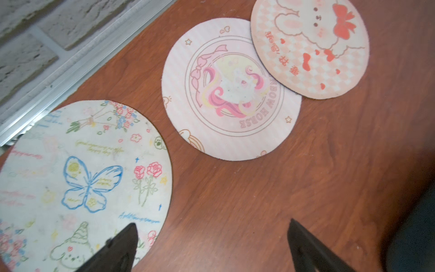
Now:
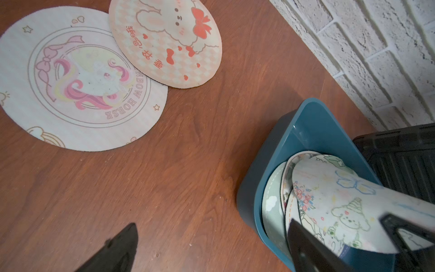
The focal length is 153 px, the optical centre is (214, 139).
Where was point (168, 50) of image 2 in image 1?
[304, 55]
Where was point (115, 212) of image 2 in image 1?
[239, 230]
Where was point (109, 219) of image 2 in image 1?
[234, 237]
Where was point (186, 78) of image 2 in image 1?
[323, 87]
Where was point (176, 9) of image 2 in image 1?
[315, 9]
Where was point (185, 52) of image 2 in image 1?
[323, 56]
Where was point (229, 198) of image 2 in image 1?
[371, 253]
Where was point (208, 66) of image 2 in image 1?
[350, 72]
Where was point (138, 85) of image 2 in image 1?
[271, 93]
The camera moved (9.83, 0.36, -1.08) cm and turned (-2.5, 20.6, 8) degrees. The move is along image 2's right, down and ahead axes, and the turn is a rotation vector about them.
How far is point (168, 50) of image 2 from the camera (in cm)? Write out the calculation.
In image 1: (304, 55)
Lens distortion: small, but non-square pixels can throw off triangulation
Estimated depth ~ 23.9 cm
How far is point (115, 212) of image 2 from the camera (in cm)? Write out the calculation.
In image 1: (239, 230)
Lens distortion: small, but non-square pixels can throw off triangulation
Estimated depth ~ 18.4 cm
